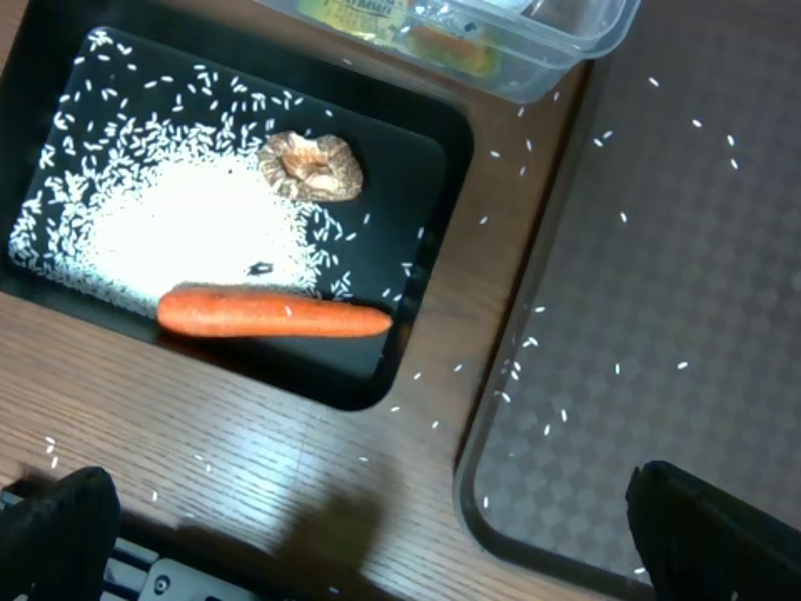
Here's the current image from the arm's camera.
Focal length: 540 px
Input: how far left right up down to get on the black tray @ x=20, y=124
Roughly is fine.
Output: Depth aside, aligning with the black tray @ x=20, y=124 needs a move of 22 centimetres left and 2 centimetres up.
Input: The carrot @ x=274, y=314 right of the gripper? (yes/no)
Output: no
Input: What forward advance puts the fingertips level with the carrot @ x=274, y=314? Roughly is fine.
Output: To be level with the carrot @ x=274, y=314, the gripper must still advance 22 centimetres.
